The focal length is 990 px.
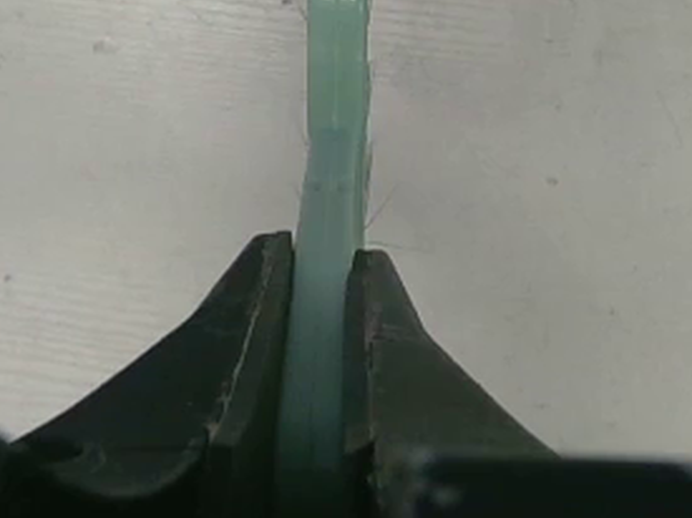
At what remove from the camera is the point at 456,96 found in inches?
15.02

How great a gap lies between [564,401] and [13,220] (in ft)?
0.749

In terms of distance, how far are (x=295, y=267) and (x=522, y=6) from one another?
280 mm

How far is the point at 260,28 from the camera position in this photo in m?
0.375

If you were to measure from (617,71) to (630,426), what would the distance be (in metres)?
0.142

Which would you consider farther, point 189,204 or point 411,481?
point 189,204

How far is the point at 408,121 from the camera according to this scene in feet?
1.255

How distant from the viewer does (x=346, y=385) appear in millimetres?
93

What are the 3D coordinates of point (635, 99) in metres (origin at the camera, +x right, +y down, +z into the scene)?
(0.114, -0.063, 0.384)

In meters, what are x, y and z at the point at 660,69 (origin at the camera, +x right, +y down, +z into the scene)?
(0.124, -0.075, 0.382)

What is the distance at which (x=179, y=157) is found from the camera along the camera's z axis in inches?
15.05

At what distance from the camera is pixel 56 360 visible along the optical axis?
15.52 inches

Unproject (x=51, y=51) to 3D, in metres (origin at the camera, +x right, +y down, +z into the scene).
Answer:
(-0.113, -0.080, 0.374)

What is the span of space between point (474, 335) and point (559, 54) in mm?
116

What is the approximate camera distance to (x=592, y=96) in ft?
1.257

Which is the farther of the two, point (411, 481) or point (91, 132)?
point (91, 132)

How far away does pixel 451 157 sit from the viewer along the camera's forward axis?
38.5 cm

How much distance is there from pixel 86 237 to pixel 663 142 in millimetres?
229

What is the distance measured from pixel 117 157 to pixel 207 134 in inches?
1.42

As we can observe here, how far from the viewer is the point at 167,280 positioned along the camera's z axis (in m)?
0.390
